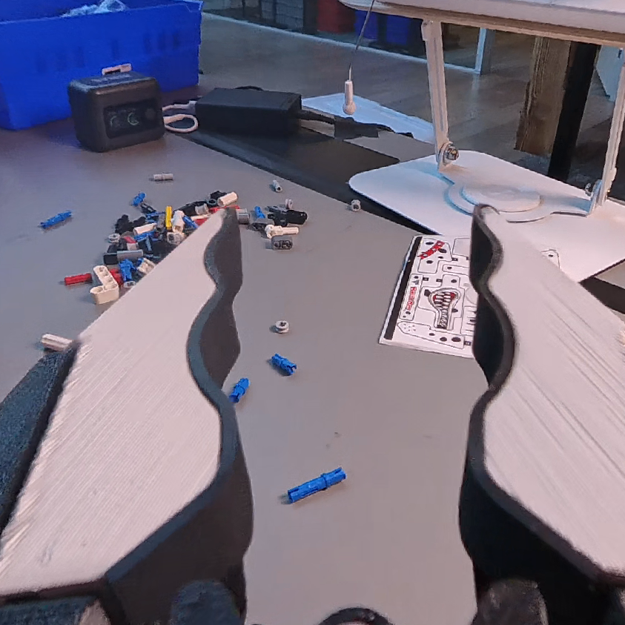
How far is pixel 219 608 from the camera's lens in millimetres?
62

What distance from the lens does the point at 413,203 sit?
0.469 metres

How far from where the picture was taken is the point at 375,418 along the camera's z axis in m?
0.277

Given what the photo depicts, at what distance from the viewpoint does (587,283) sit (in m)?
0.377

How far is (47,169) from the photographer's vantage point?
20.87 inches

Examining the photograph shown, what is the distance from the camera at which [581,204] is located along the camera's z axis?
0.456 metres

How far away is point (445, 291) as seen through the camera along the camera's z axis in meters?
0.360

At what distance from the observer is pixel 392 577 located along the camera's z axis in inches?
8.42

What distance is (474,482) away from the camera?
73 mm
